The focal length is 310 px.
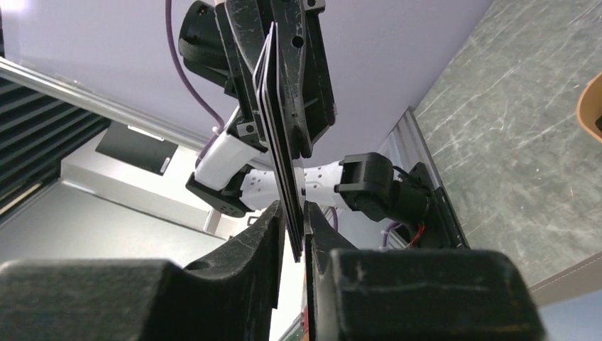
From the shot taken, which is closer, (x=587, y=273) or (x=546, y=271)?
(x=587, y=273)

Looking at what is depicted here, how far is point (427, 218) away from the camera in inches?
18.77

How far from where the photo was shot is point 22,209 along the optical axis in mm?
2753

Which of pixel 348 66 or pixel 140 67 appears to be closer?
pixel 348 66

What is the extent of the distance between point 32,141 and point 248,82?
3289 millimetres

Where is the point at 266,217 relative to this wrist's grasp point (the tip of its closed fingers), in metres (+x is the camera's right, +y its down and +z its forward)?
(-0.009, -0.001, -0.032)

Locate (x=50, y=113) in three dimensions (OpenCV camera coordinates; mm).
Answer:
(-2300, -500, 2731)

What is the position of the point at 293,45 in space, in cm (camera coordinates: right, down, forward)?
(-0.8, -8.0, 19.8)

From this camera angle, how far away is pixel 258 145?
39.0 cm

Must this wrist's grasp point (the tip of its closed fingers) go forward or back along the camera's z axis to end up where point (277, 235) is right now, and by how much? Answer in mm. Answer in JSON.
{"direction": "back", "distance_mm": 34}

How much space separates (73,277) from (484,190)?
449 millimetres

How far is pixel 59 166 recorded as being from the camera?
307.9 centimetres

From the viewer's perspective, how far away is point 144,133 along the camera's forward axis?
928 mm

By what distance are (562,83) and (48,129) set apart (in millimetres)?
3597

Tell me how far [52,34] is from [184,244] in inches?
107.82

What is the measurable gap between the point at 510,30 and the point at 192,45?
474 millimetres

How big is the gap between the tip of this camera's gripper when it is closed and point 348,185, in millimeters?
301

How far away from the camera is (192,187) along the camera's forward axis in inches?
19.28

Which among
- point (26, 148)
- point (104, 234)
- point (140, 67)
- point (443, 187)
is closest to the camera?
point (443, 187)

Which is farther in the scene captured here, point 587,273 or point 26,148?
point 26,148

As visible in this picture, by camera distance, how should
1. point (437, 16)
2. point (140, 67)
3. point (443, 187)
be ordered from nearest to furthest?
point (443, 187)
point (437, 16)
point (140, 67)

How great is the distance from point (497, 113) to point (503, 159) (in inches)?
3.15

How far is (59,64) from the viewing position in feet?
2.35

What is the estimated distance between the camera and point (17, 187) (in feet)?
8.83

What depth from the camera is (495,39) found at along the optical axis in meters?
0.50

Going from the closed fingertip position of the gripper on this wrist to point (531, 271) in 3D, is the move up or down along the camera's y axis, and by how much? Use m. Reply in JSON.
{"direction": "down", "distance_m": 0.082}

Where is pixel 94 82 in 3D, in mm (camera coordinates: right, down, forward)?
(-510, -208, 734)
